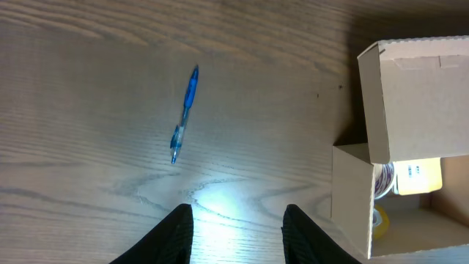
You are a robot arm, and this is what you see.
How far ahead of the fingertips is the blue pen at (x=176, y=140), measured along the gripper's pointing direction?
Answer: about 24.0 cm
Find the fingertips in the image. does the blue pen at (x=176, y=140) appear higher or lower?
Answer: higher
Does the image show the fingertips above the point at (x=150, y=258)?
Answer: yes
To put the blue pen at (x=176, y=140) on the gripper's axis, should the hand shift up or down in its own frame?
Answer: down
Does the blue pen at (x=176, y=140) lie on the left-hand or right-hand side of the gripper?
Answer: left
